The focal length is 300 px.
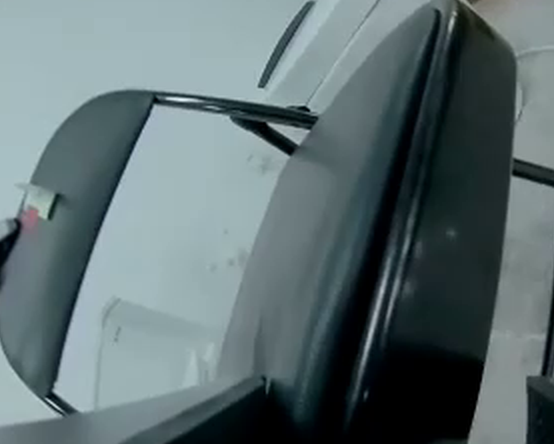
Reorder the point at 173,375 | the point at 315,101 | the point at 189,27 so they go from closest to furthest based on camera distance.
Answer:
the point at 315,101
the point at 173,375
the point at 189,27

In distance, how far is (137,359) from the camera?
86.7 centimetres

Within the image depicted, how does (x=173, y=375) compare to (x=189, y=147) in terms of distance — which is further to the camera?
(x=189, y=147)

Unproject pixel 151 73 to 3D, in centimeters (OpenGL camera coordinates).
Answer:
(-47.6, 52.4, -107.3)

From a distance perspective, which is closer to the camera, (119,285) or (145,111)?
(145,111)

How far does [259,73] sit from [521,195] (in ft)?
3.22

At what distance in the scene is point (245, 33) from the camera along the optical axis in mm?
1072

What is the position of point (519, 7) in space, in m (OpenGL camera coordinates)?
(0.684, 0.700, -0.621)

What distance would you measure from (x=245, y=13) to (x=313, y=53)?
0.79 metres

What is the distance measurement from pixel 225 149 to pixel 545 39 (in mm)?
1063

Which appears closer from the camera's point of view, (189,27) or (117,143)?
(117,143)

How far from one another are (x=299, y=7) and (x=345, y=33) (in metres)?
0.84

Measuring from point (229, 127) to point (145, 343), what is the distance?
0.76 m

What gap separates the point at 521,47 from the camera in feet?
1.85

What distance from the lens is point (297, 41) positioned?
0.65 metres

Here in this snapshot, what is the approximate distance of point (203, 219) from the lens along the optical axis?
1170 millimetres

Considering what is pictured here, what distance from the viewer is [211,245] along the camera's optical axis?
118.7 cm

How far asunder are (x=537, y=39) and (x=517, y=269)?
63.1 centimetres

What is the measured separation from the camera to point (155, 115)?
3.607 feet

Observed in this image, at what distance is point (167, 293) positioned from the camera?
3.939 feet

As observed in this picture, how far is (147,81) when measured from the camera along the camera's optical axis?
107.6 centimetres

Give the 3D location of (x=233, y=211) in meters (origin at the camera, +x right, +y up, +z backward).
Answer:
(-0.164, 0.041, -1.175)

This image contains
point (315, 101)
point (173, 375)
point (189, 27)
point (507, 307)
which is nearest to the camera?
point (507, 307)
